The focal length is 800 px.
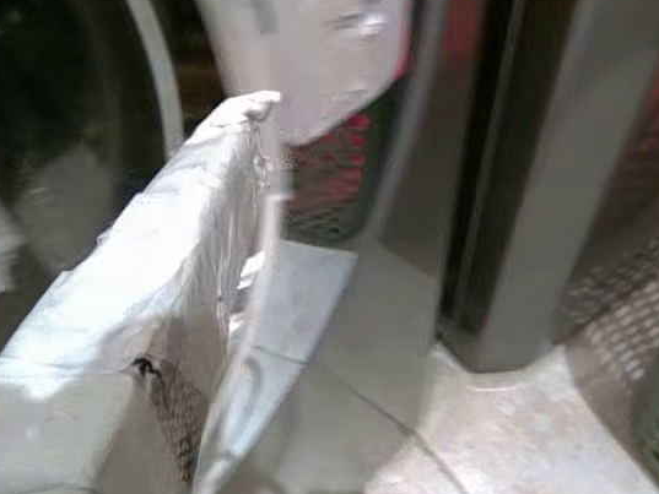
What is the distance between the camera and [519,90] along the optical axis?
0.369 metres

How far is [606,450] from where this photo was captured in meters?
0.689

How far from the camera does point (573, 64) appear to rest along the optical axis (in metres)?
0.353

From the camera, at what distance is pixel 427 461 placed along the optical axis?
2.289ft

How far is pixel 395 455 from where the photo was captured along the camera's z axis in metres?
0.701

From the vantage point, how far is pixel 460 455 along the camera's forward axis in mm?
698
